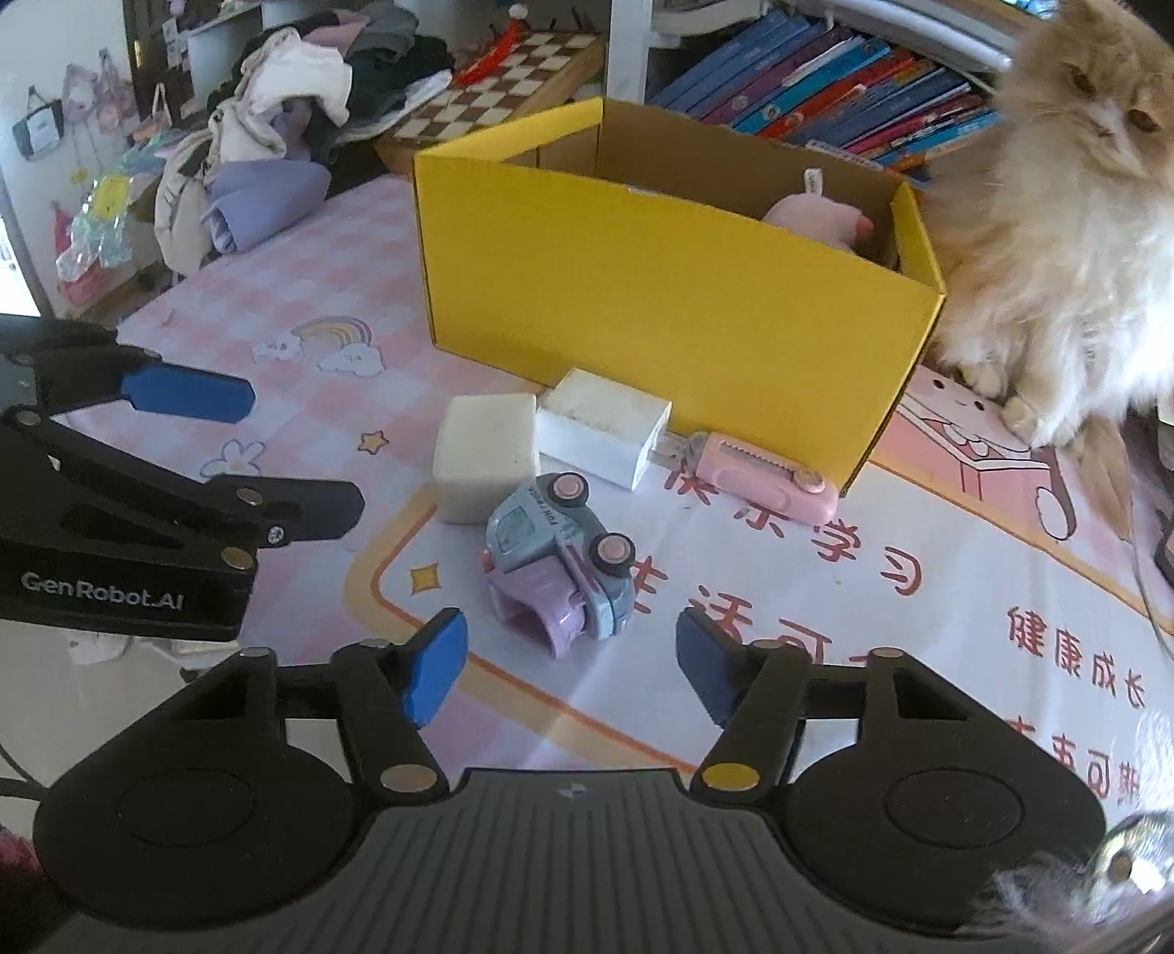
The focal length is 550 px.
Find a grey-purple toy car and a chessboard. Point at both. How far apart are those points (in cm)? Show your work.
Grey-purple toy car: at (552, 561), depth ≈ 17.7 cm
Chessboard: at (544, 71), depth ≈ 48.1 cm
Difference in the image plane ≈ 48.9 cm
Depth difference = 48.1 - 17.7 = 30.4 cm
Straight-line distance = sqrt(difference in the image plane^2 + depth difference^2) = sqrt(48.9^2 + 30.4^2) = 57.6 cm
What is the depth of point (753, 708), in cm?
7.1
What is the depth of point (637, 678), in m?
0.186
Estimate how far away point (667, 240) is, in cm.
19.4
